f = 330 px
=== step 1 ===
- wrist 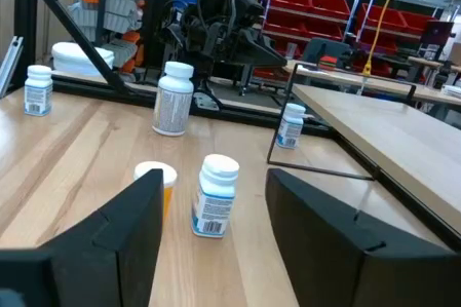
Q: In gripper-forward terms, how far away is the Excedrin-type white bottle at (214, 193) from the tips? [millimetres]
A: 203 millimetres.
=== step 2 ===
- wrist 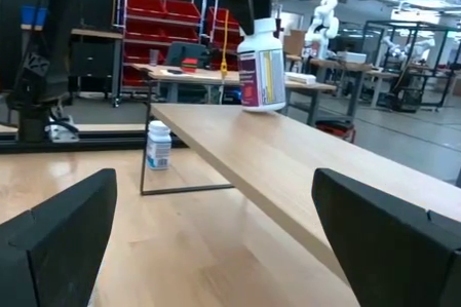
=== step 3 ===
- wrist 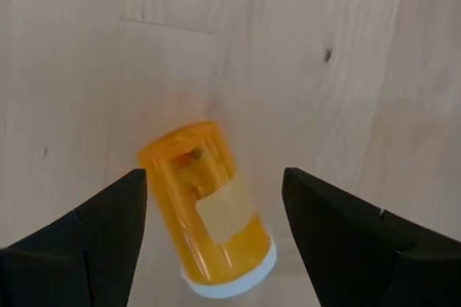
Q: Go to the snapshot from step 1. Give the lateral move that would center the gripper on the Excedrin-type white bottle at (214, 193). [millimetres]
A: Maybe 23 millimetres right.
